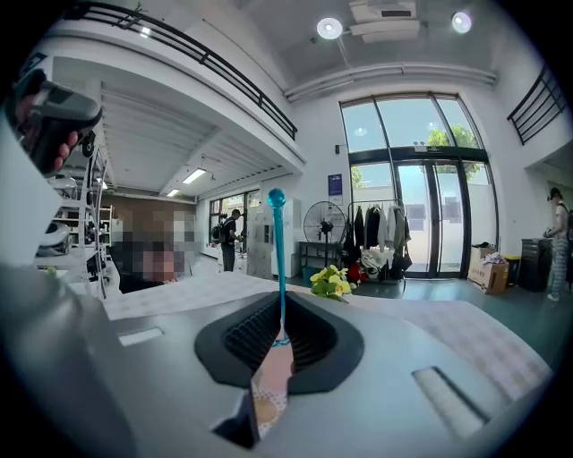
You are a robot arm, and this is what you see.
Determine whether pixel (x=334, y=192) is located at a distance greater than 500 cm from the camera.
No
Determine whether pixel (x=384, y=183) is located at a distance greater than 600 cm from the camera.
No
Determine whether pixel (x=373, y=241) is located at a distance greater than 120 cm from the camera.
Yes
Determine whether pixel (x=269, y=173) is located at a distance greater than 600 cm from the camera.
No
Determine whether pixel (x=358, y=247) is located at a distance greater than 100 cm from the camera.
Yes
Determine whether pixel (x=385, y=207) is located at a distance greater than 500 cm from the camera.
No
